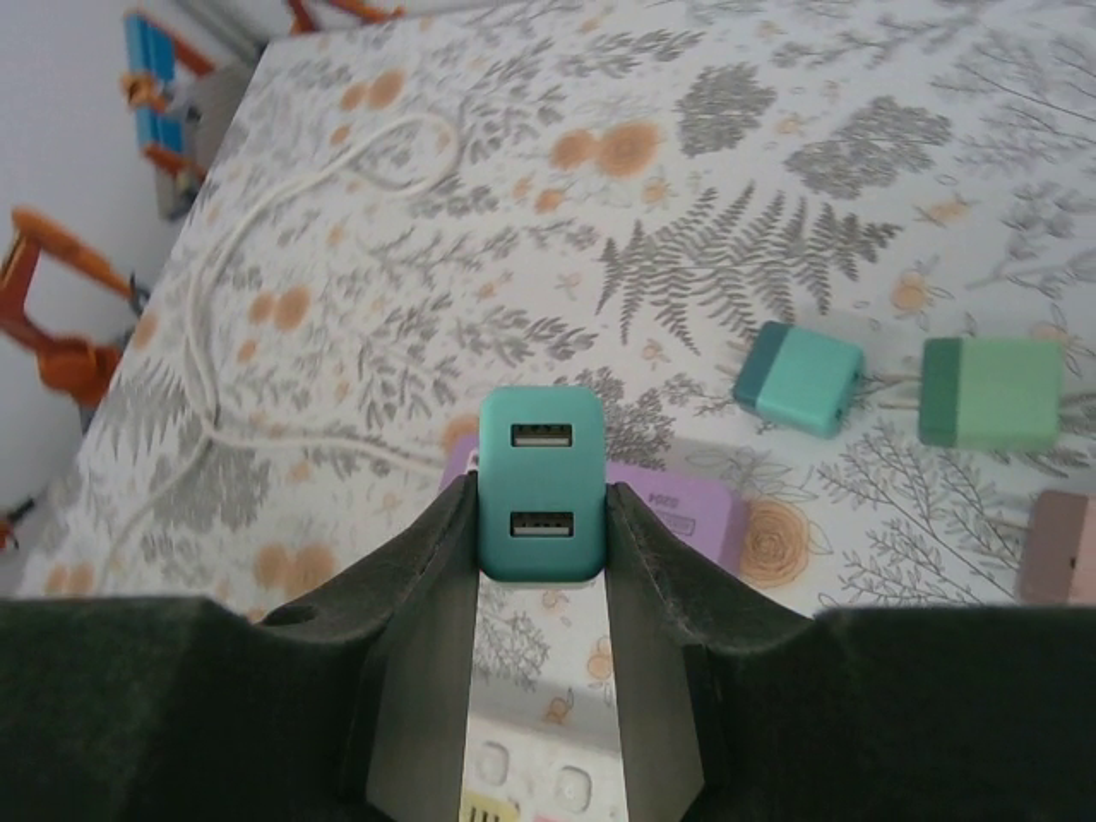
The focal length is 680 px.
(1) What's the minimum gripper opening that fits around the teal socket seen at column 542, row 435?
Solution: 2.5 centimetres
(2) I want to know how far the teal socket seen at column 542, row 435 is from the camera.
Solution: 13.7 centimetres
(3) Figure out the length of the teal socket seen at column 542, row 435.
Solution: 3.9 centimetres
